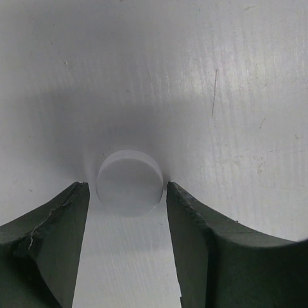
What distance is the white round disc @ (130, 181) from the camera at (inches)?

5.6 in

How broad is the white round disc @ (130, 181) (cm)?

3.8 cm

